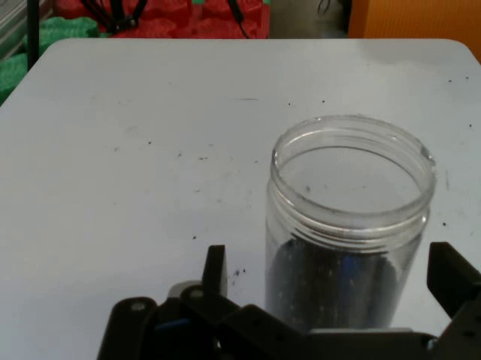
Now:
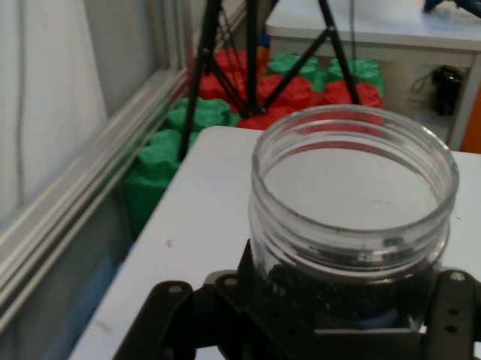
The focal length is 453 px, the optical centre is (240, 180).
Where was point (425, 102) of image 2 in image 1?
[333, 22]
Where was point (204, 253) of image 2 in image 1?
[37, 169]
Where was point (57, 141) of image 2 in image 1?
out of view
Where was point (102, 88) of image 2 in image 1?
out of view
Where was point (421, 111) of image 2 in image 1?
[328, 31]
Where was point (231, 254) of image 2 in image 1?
[69, 166]
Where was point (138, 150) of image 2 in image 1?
out of view
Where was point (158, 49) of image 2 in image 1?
out of view
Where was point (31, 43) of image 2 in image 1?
out of view
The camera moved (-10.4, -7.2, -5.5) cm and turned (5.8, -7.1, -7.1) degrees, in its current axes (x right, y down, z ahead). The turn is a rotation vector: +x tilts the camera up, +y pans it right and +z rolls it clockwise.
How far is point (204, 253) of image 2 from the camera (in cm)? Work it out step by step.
Match in image 1: (37, 169)
Lens distortion: small
Without the rotation = (37, 169) rotated by (-5.8, 7.1, 7.1) degrees = (101, 194)
Parallax in x = 101 - 204 = -103 px
Pixels from centre = 101 - 240 = -139 px
Depth = (focal length * move right - pixels from centre * move ahead) / parallax = (453 * (-10.4) - (-139) * (-5.5)) / (-103) = (-4711.2 - 764.5) / (-103) = -5475.7 / (-103) = 53.2 cm
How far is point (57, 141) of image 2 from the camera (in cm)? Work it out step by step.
Match in image 1: out of view, so can't triangulate
Estimated depth ~ 73.3 cm
